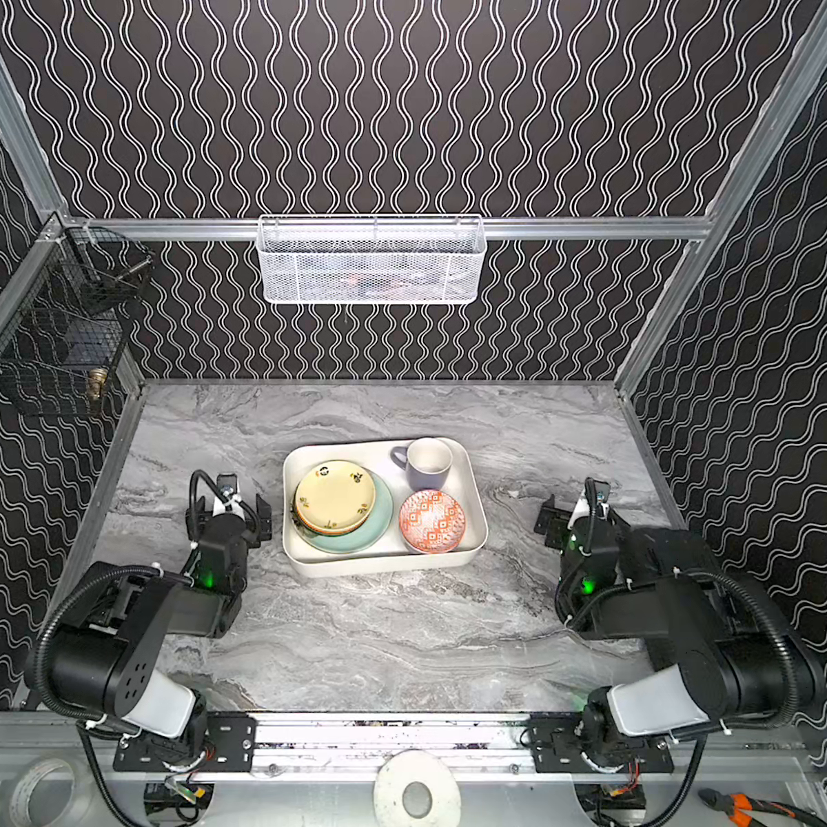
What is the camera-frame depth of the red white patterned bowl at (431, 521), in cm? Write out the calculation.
Edge pixels: (408, 498), (454, 544)
True size ≈ 11.7 cm
Size in pixels = √((454 − 408)² + (544 − 498)²) = 65 px
Focal length ≈ 510 px
Depth = focal length × true size ÷ size in pixels = 510 × 11.7 ÷ 65 = 91.8 cm
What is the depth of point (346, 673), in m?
0.828
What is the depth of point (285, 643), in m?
0.857
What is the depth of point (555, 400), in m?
1.203
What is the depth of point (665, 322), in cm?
109.1
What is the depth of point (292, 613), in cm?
88.4
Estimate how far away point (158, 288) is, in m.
1.073
